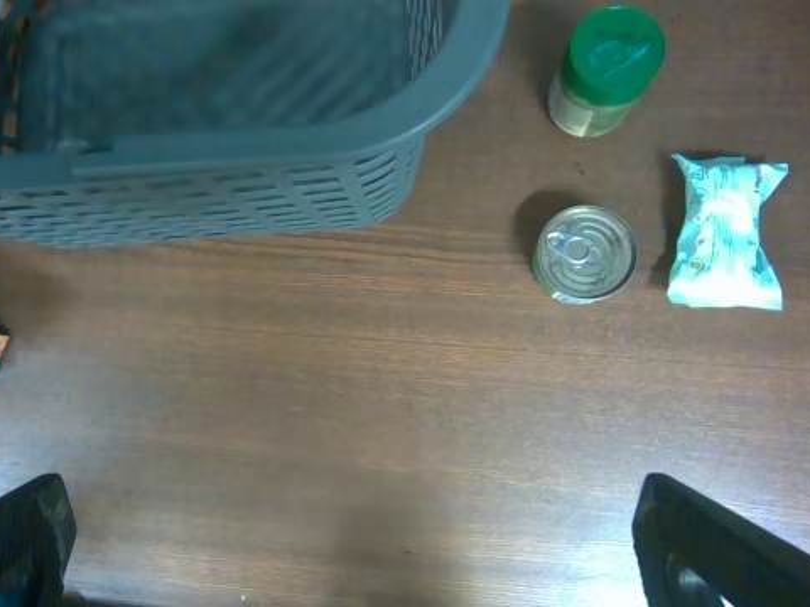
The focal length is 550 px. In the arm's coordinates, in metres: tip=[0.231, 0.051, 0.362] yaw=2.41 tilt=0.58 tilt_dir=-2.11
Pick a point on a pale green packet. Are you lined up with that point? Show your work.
Pale green packet: pixel (724, 233)
Spot straight below the gripper: (412, 402)
Offset right in the picture: about 0.242 m
Offset up in the picture: about 0.132 m
Picture right, in the arm's axes = (cos(yaw), sin(yaw)) = (cos(2.41), sin(2.41)) = (-0.744, 0.668)
Picture up, in the arm's axes = (-sin(yaw), cos(yaw)) = (-0.668, -0.744)
Move = offset right * picture right + offset up * picture up = 0.242 * (-0.744, 0.668) + 0.132 * (-0.668, -0.744) = (-0.268, 0.063) m
Goal = tip + move = (0.231, 0.051) + (-0.268, 0.063) = (-0.037, 0.114) m
Length of the move = sqrt((-0.268)^2 + 0.063^2) = 0.275 m
Lined up (within 0.02 m)? 0.275 >= 0.02, so no
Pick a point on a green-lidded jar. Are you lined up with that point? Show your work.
Green-lidded jar: pixel (599, 71)
Spot straight below the gripper: (412, 402)
Offset right in the picture: about 0.139 m
Offset up in the picture: about 0.240 m
Picture right, in the arm's axes = (cos(yaw), sin(yaw)) = (cos(2.41), sin(2.41)) = (-0.744, 0.668)
Picture up, in the arm's axes = (-sin(yaw), cos(yaw)) = (-0.668, -0.744)
Move = offset right * picture right + offset up * picture up = 0.139 * (-0.744, 0.668) + 0.240 * (-0.668, -0.744) = (-0.264, -0.086) m
Goal = tip + move = (0.231, 0.051) + (-0.264, -0.086) = (-0.033, -0.035) m
Length of the move = sqrt((-0.264)^2 + (-0.086)^2) = 0.278 m
Lined up (within 0.02 m)? 0.278 >= 0.02, so no
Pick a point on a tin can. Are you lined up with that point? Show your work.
Tin can: pixel (586, 255)
Spot straight below the gripper: (412, 402)
Offset right in the picture: about 0.138 m
Offset up in the picture: about 0.117 m
Picture right, in the arm's axes = (cos(yaw), sin(yaw)) = (cos(2.41), sin(2.41)) = (-0.744, 0.668)
Picture up, in the arm's axes = (-sin(yaw), cos(yaw)) = (-0.668, -0.744)
Move = offset right * picture right + offset up * picture up = 0.138 * (-0.744, 0.668) + 0.117 * (-0.668, -0.744) = (-0.181, 0.005) m
Goal = tip + move = (0.231, 0.051) + (-0.181, 0.005) = (0.050, 0.056) m
Length of the move = sqrt((-0.181)^2 + 0.005^2) = 0.181 m
Lined up (within 0.02 m)? 0.181 >= 0.02, so no
